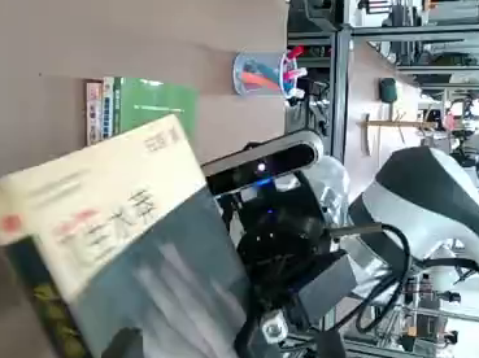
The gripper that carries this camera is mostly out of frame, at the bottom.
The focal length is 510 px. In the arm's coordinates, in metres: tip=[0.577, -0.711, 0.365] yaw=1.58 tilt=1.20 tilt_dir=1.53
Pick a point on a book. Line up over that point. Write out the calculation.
Book: at (142, 258)
Where the gripper would land: left of the picture
Gap right in the picture ≈ 0.082 m
Gap up in the picture ≈ -0.005 m
Picture right, in the arm's axes = (cos(yaw), sin(yaw)) = (cos(1.58), sin(1.58)) = (-0.009, 1.000)
Picture up, in the arm's axes = (-sin(yaw), cos(yaw)) = (-1.000, -0.009)
Move = gap right · picture right + gap up · picture up = 0.082 · (-0.009, 1.000) + (-0.005) · (-1.000, -0.009) = (0.004, 0.082) m
Target = tip + move = (0.577, -0.711) + (0.004, 0.082) = (0.581, -0.629) m
Length of the move = √(0.004² + 0.082²) = 0.082 m
Lined up already (within 0.02 m)? 0.082 ≥ 0.02, so no
